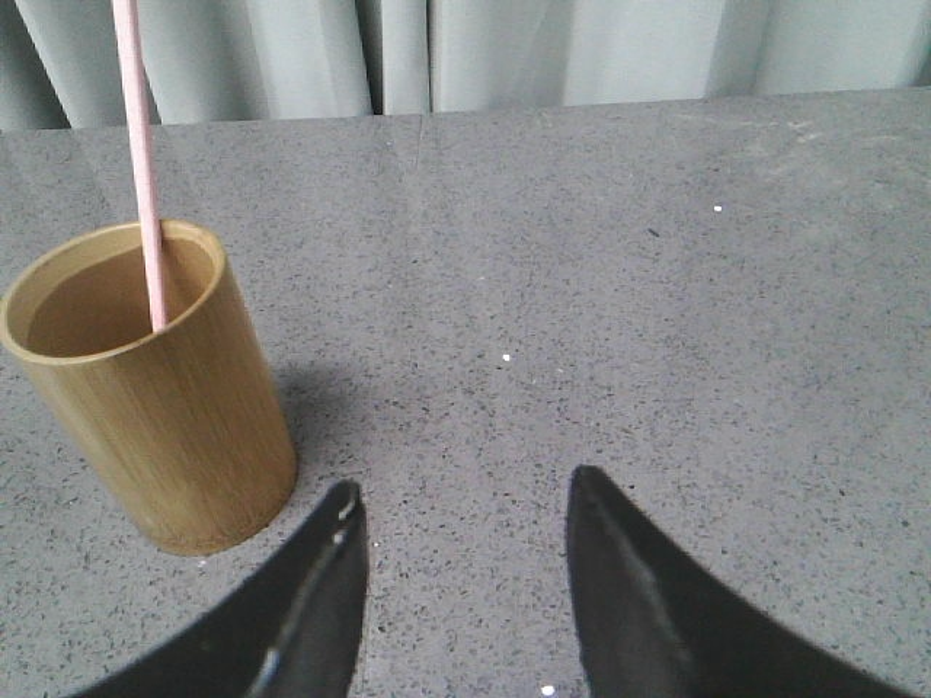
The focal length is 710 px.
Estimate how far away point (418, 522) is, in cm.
33.1
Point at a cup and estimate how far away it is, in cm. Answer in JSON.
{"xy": [172, 410], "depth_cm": 25.9}
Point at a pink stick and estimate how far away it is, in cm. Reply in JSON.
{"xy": [137, 93], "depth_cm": 27.8}
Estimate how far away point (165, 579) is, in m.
0.317
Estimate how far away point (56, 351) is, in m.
0.278
